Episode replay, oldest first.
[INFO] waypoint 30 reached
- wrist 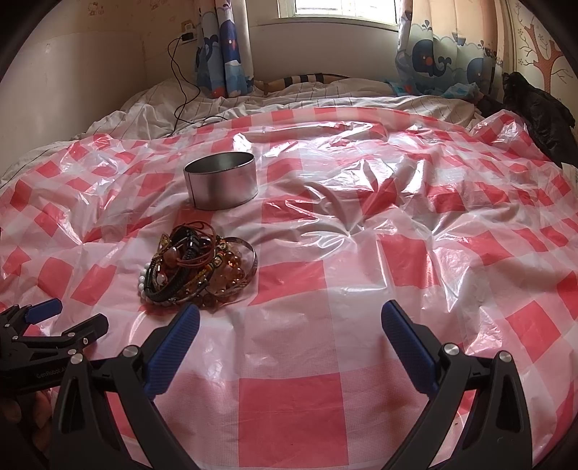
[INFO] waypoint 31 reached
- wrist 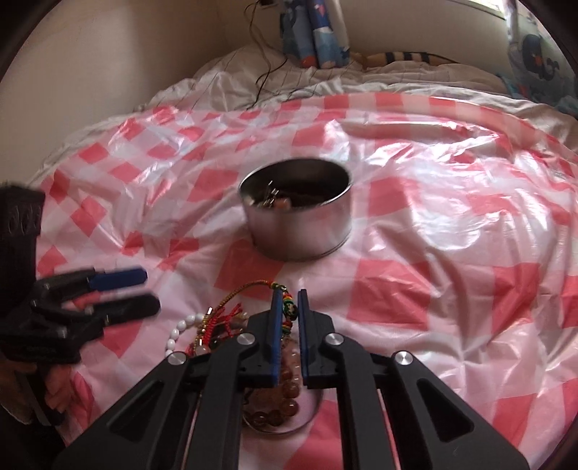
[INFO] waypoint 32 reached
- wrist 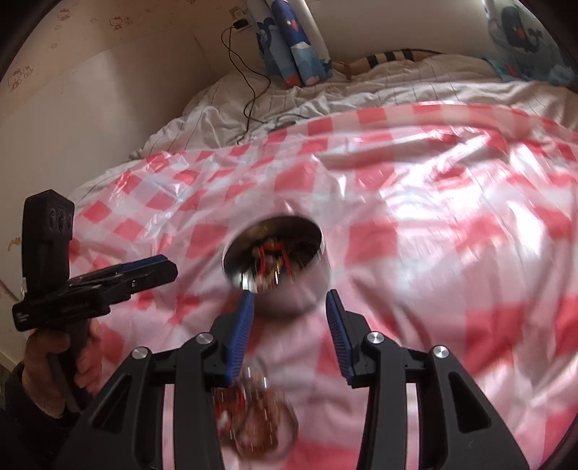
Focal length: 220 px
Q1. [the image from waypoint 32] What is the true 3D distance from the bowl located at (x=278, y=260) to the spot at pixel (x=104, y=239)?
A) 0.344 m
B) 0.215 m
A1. A)

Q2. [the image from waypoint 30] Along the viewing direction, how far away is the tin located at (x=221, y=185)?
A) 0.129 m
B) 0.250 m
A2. B)

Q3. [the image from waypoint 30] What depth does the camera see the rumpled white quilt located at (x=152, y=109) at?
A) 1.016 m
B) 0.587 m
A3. B)

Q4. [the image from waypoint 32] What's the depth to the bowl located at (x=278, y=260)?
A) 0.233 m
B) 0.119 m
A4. A)

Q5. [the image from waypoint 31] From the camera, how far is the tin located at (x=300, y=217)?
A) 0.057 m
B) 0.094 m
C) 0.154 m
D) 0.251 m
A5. C)

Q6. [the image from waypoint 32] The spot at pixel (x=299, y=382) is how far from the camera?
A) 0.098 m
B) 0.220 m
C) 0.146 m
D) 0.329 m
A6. C)

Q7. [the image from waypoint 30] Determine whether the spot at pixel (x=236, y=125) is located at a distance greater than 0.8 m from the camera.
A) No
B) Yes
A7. A)

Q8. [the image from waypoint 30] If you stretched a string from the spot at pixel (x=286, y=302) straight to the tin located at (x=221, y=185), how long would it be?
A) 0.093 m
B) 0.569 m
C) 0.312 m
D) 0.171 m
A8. D)

